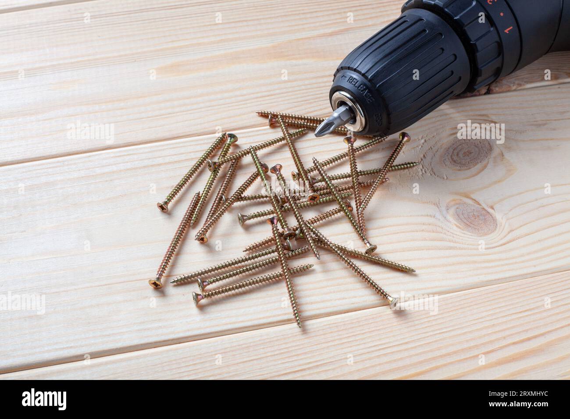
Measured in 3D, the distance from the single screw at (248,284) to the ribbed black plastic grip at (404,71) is 10 centimetres.
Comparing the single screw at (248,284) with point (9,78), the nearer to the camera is the single screw at (248,284).
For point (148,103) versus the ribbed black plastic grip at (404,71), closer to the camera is the ribbed black plastic grip at (404,71).
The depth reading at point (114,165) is 35 centimetres.
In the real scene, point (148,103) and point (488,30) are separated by 15 centimetres, point to point.
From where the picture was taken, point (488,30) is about 32 centimetres away.
